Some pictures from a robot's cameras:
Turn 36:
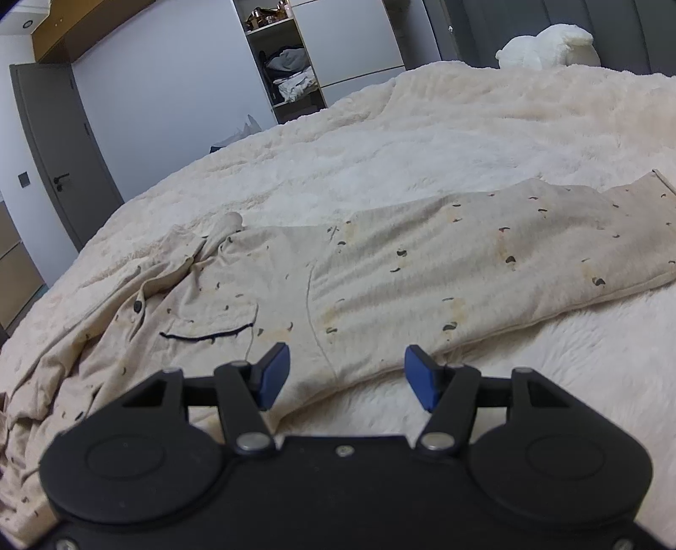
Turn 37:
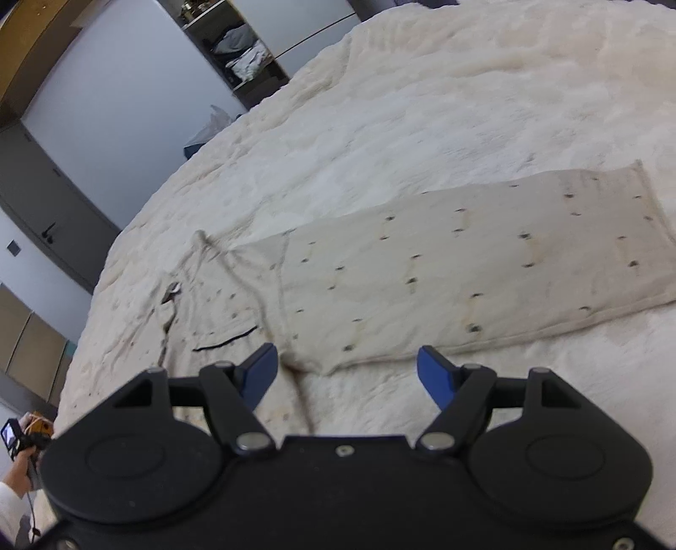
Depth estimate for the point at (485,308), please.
approx. 20.1 cm

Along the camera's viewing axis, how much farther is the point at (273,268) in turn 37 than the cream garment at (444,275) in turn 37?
approx. 15.7 cm

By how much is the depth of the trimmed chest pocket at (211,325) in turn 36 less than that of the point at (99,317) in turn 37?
53.0 cm

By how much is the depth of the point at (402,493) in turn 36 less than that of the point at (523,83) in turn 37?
29.6 cm

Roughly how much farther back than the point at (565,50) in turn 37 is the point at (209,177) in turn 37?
approx. 66.0 cm

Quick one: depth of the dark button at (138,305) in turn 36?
approx. 29.8 cm

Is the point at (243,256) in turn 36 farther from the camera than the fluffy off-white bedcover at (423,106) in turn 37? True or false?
false

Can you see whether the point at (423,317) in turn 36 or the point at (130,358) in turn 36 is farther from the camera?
the point at (130,358) in turn 36

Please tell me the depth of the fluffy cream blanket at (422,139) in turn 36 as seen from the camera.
approx. 52.8 cm

